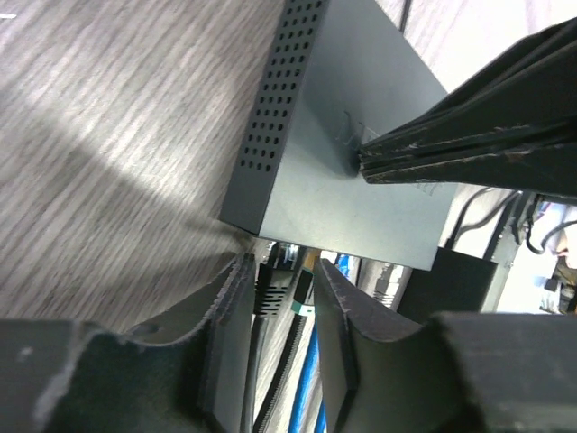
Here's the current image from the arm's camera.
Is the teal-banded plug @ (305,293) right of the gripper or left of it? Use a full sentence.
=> Aligning the TCP with the teal-banded plug @ (305,293) requires a shift to the right.
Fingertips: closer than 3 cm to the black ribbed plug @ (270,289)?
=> Yes.
